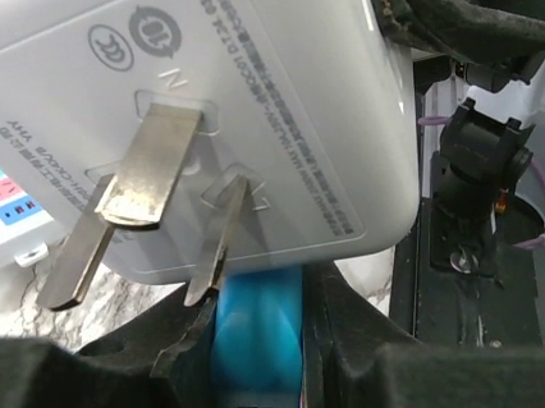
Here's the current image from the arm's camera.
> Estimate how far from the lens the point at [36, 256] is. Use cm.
45 cm, roughly.
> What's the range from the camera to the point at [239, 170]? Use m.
Estimated at 0.07 m.
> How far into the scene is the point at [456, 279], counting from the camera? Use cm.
The depth is 52 cm.
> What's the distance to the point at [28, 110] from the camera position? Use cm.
About 7 cm from the camera.
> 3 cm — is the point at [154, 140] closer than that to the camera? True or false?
false
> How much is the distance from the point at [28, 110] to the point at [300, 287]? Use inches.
Somewhere around 2 in.
